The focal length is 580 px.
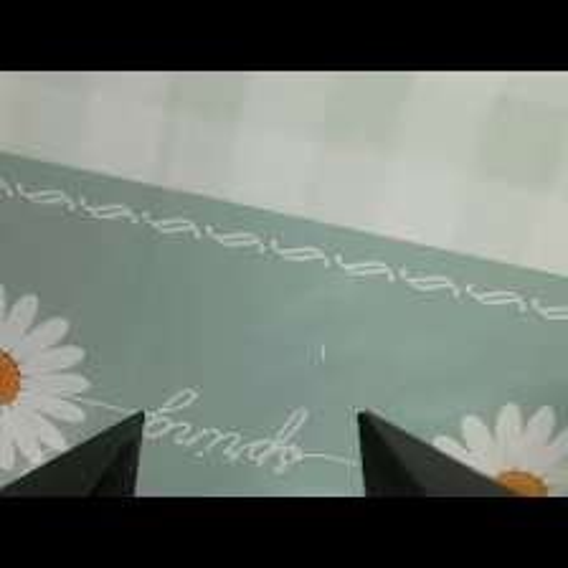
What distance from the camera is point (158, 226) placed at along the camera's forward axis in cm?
31.1

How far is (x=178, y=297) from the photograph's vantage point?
31.9 centimetres

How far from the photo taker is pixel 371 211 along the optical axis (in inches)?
11.75

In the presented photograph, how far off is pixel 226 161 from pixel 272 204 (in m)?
0.032

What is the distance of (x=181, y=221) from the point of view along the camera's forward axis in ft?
1.013

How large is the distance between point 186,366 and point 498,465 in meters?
0.183

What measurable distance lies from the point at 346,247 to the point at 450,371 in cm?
8.9

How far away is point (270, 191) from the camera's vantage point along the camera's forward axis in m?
0.300

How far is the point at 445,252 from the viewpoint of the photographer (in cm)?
30.0

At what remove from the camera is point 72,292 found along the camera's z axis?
324 mm

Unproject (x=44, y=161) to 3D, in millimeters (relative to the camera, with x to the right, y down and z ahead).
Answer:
(-107, -82, 306)

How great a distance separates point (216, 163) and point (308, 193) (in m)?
0.049

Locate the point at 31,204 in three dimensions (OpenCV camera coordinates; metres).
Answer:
(-0.116, -0.061, 0.313)

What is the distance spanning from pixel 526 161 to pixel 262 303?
14.8 cm

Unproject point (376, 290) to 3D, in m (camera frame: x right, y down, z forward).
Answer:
(0.069, -0.014, 0.308)

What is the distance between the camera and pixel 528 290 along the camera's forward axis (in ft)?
0.986

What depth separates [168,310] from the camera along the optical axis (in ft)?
1.055

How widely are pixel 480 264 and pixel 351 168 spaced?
8.3 centimetres
